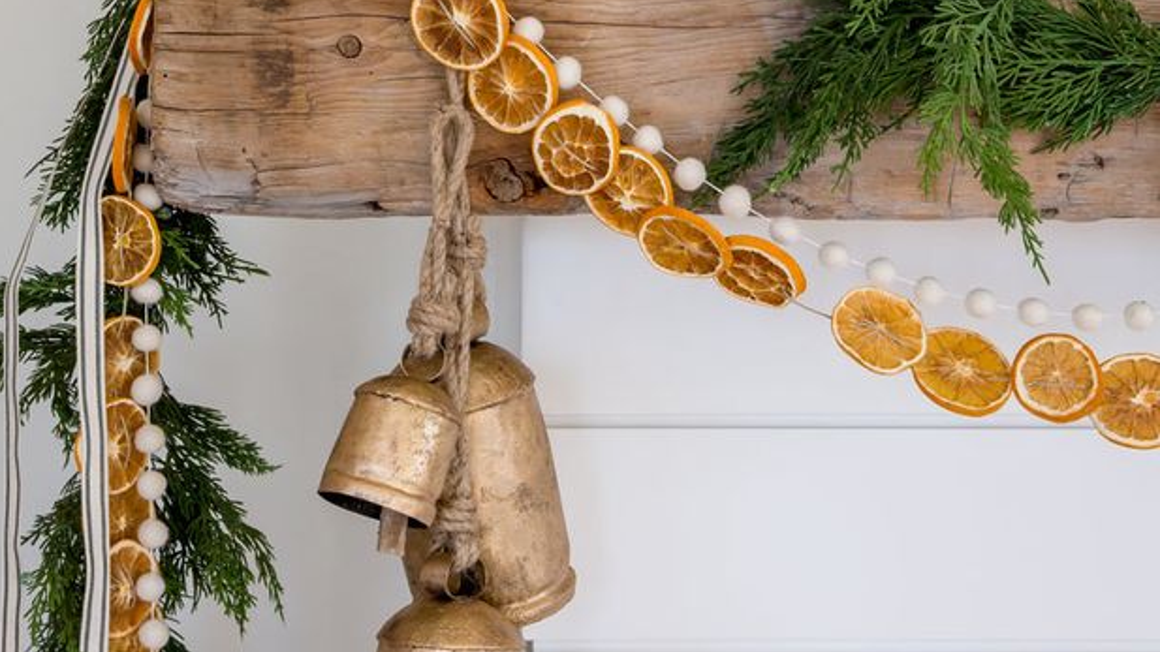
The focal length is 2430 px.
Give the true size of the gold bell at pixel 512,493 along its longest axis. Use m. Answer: about 0.171 m
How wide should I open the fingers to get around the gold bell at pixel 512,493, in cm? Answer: about 9.5 cm
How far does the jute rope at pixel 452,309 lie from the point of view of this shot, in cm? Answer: about 144.5 cm
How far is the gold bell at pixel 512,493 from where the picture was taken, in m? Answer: about 1.464 m
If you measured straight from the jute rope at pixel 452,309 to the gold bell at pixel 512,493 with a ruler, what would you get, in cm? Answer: about 12.1 cm
